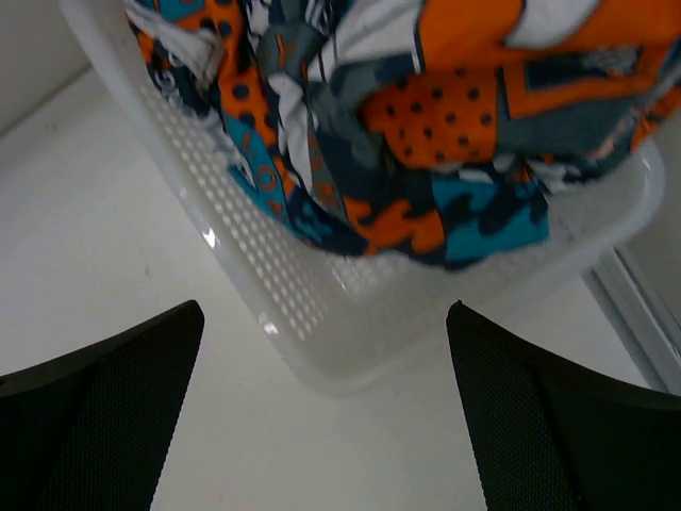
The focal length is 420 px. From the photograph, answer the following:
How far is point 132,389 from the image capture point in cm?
9.9

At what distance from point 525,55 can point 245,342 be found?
0.31 m

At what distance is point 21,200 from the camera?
0.39 meters

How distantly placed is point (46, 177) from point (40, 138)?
0.114 ft

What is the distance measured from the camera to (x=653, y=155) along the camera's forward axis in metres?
0.25

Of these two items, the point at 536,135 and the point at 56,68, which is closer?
the point at 536,135

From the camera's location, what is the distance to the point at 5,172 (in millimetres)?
386

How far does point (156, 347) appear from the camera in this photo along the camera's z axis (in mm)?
111

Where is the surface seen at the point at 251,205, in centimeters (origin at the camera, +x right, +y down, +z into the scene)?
(-6.7, -4.2, 31.4)

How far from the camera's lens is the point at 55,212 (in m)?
0.39

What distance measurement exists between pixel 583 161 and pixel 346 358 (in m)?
0.20

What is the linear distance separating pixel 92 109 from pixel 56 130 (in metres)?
0.04

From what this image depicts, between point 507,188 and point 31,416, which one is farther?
point 507,188

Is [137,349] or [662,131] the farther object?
[662,131]

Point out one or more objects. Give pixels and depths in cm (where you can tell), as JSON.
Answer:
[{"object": "shorts", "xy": [426, 128], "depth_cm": 22.4}, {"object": "white mesh basket", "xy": [310, 309]}]

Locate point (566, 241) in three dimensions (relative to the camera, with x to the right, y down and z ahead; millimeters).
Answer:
(147, -14, 270)

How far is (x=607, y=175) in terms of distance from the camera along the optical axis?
26.8cm

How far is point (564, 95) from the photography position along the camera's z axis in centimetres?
20.9
